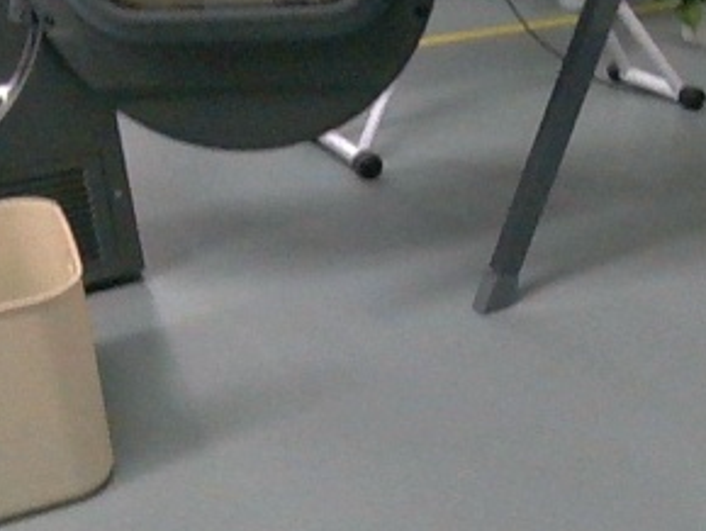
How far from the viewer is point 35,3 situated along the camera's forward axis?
3.645 ft

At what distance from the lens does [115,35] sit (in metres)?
1.123

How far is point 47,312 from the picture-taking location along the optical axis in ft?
2.890

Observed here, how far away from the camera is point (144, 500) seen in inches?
38.89

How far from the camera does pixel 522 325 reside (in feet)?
4.200

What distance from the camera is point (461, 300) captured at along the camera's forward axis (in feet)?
4.423

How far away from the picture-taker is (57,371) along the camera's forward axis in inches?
35.56

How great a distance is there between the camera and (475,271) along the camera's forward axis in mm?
1423

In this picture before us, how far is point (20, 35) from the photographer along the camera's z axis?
1177mm
